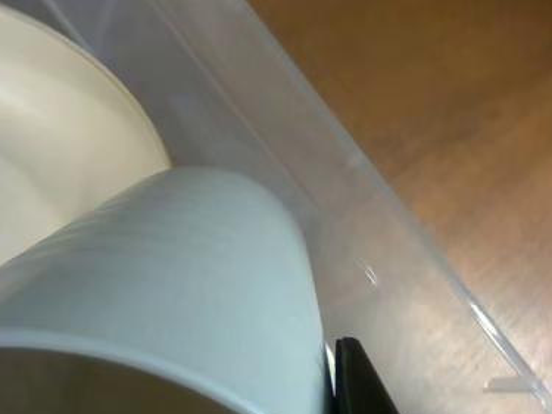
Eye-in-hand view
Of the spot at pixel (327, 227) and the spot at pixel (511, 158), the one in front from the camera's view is the spot at pixel (327, 227).
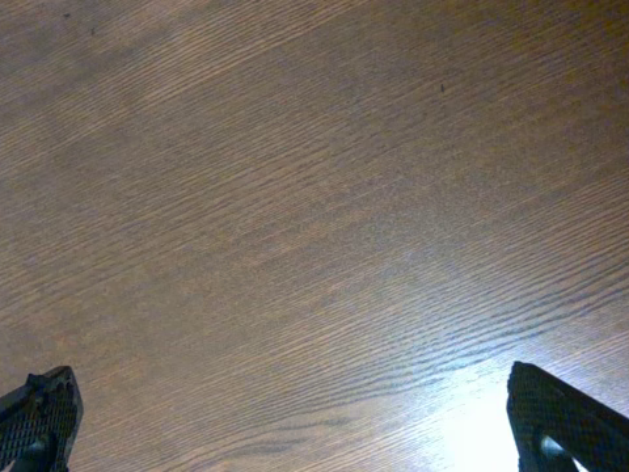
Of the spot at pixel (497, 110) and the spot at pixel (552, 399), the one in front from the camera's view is the spot at pixel (552, 399).
